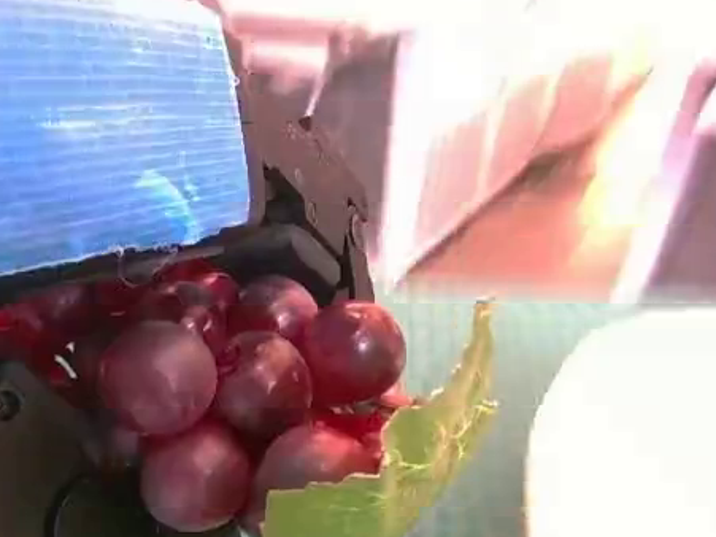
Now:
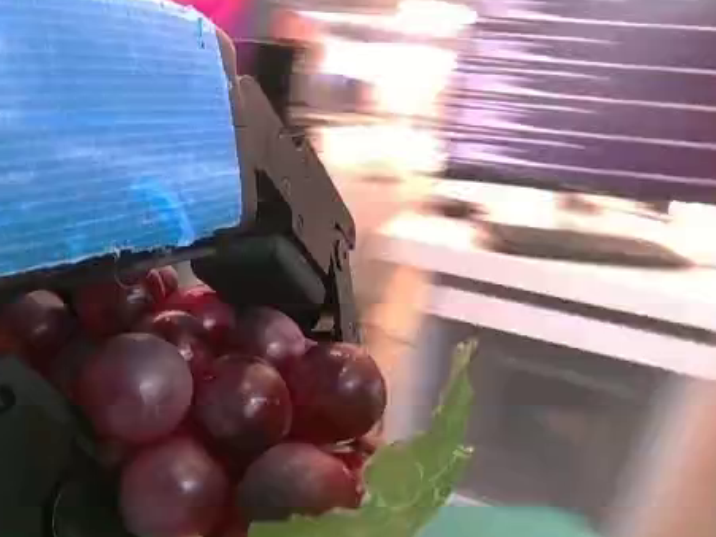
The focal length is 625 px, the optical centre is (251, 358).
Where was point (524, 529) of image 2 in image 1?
out of view
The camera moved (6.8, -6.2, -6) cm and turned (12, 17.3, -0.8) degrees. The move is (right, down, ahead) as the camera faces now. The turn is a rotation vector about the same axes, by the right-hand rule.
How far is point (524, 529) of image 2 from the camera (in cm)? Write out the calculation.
Match in image 1: out of view, so can't triangulate
Estimated depth ≈ 46.2 cm
